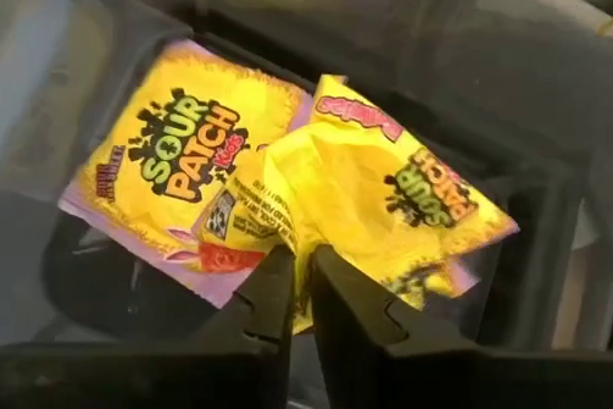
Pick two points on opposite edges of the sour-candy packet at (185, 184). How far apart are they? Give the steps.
True size ≈ 7.6 cm
Opposite edges: (141, 257), (257, 71)
Size in the image = √((257 − 141)² + (257 − 71)²) = 219 px
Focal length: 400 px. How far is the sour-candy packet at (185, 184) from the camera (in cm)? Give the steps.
Depth = focal length × true size / size in the image = 400 × 7.6 / 219 = 13.9 cm
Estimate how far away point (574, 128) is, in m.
0.18
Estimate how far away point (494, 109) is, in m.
0.18
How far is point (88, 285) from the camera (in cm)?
14.0
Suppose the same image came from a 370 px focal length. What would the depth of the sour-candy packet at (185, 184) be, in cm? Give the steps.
Depth = focal length × true size / size in the image = 370 × 7.6 / 219 = 12.8 cm
